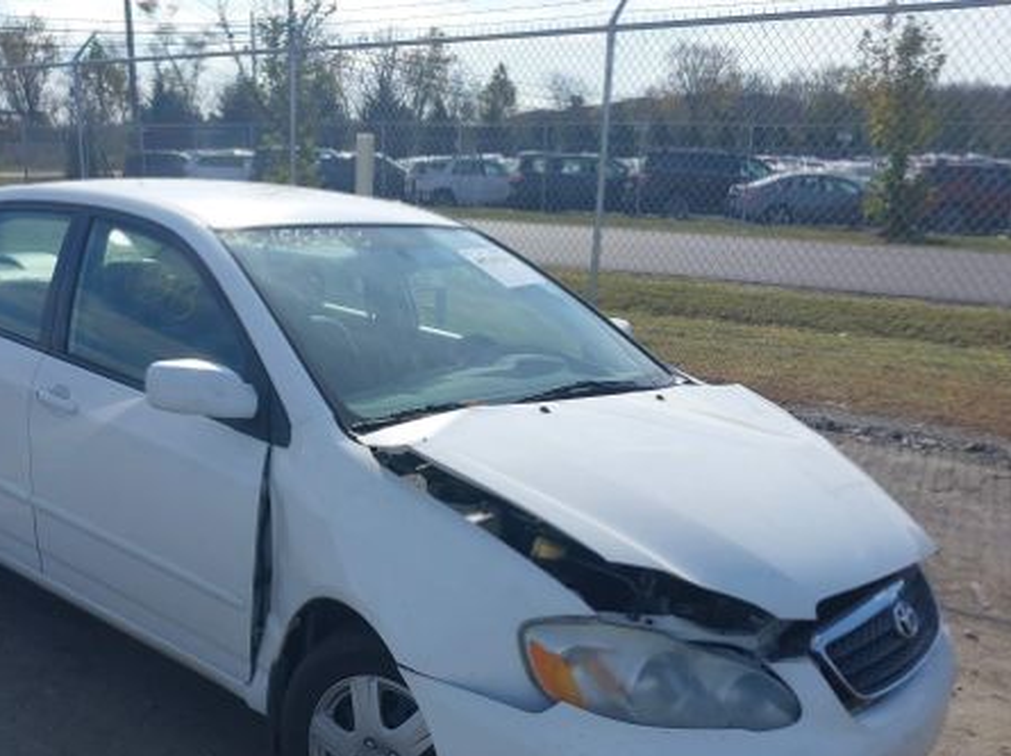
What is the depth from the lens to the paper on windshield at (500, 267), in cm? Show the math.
Edge pixels: (460, 250), (540, 283)
Real size parallel to the image plane ≈ 31.6 cm
Size in pixels = sqrt((540 - 460)^2 + (283 - 250)^2) = 87 px
Focal length ≈ 1230 px
Depth = focal length * real size / size in pixels = 1230 * 31.6 / 87 = 446.8 cm
